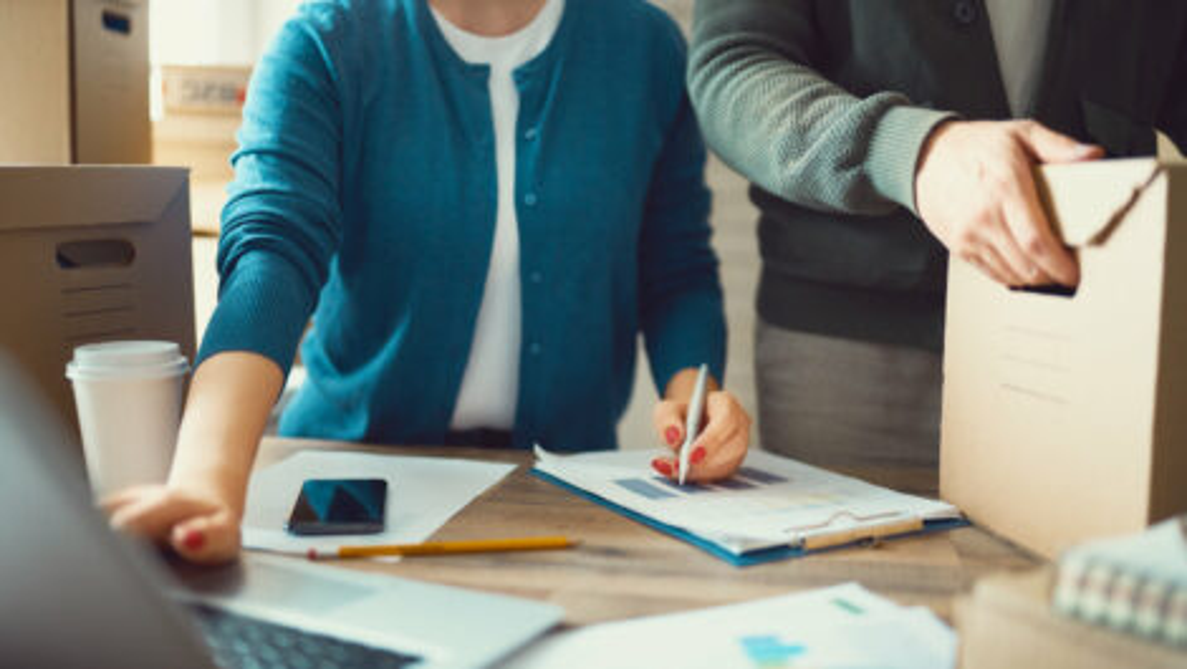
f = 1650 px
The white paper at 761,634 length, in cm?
That's around 26.9 centimeters.
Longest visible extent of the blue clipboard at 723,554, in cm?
My estimate is 30.0 centimeters.
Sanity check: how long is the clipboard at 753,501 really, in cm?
I make the clipboard at 753,501 about 32.3 centimeters.
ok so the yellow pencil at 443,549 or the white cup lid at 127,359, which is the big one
The yellow pencil, by longest dimension.
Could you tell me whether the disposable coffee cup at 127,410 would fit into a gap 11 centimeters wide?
Yes
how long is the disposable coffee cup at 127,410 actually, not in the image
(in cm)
Best guess, 11.1 centimeters.
